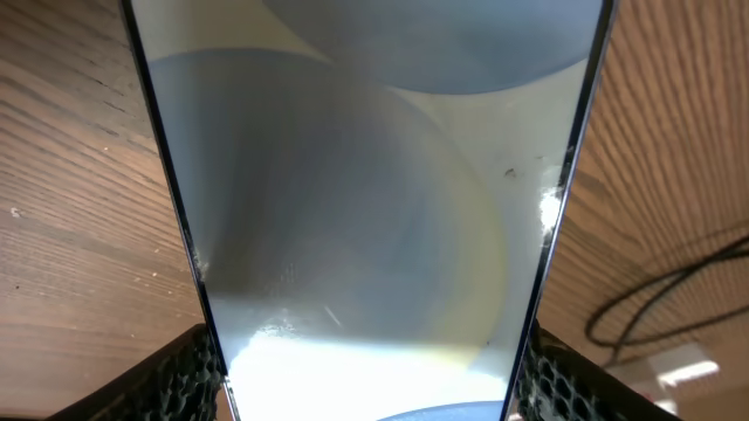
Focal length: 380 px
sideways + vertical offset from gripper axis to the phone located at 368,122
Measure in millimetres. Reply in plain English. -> 0 mm to the left and 57 mm up in the gripper's frame.
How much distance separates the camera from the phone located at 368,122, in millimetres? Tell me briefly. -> Somewhere near 65 mm.
